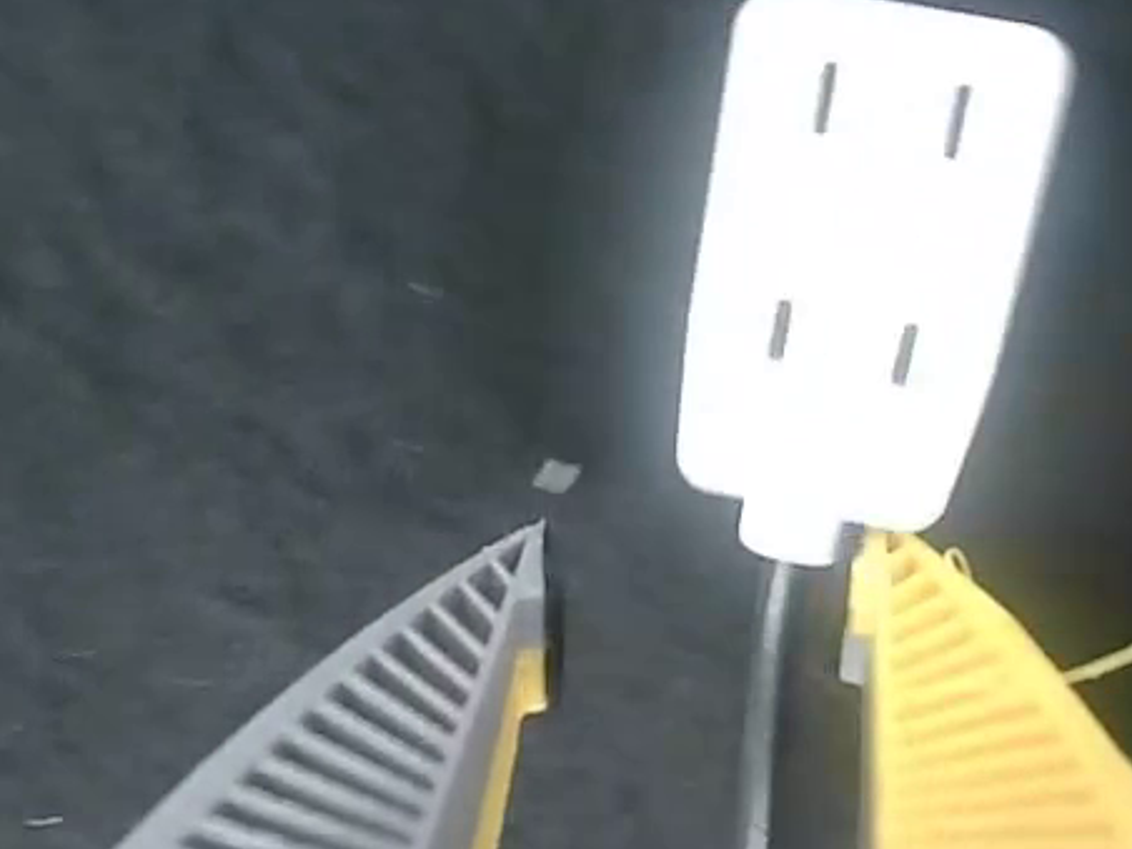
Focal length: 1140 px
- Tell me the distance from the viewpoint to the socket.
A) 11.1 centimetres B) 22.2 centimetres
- A
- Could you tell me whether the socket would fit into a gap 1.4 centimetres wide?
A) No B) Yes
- A
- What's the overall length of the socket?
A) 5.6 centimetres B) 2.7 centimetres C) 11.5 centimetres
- A
